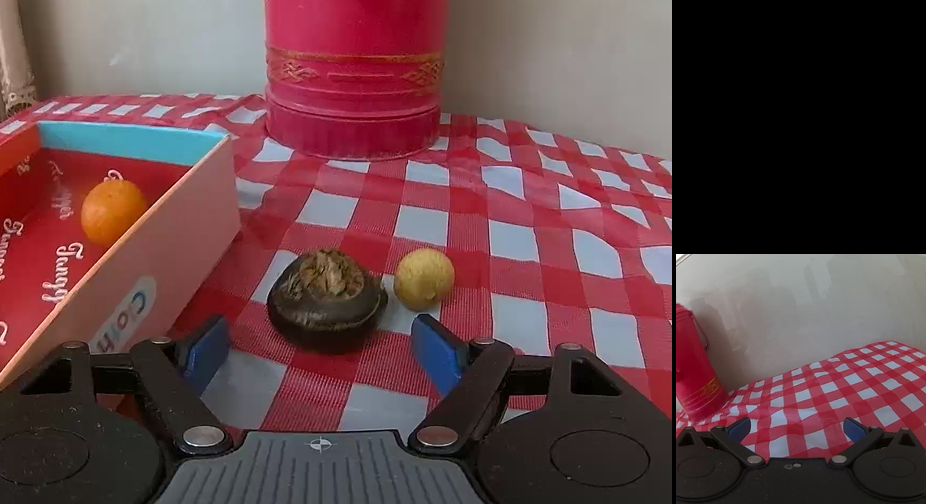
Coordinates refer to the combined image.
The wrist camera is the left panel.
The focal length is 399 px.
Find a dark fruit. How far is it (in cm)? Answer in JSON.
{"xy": [328, 300], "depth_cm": 14.7}
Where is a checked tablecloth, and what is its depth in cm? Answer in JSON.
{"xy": [561, 230], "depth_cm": 21.2}
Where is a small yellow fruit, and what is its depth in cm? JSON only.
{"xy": [425, 275], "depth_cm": 16.2}
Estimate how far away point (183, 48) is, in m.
0.43
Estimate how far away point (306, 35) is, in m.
0.25
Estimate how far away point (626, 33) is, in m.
0.28
